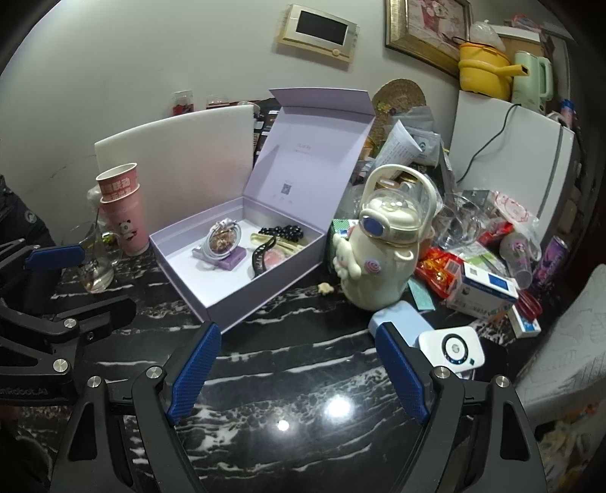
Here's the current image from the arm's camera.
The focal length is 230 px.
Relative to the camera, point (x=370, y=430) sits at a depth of 19.0 cm.
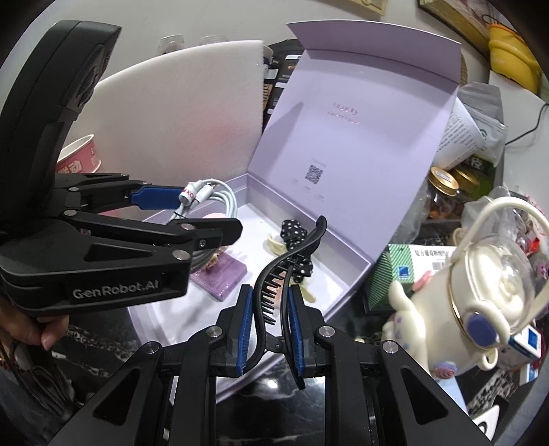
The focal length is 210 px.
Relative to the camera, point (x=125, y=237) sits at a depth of 7.8 cm.
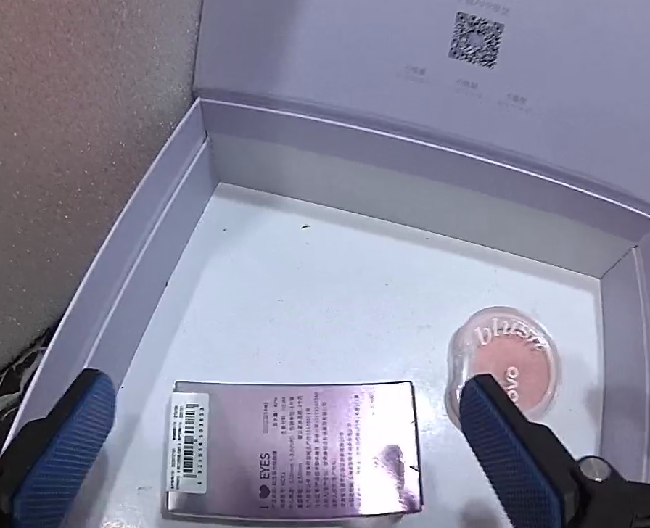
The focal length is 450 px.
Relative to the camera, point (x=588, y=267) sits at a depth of 19.9 cm.
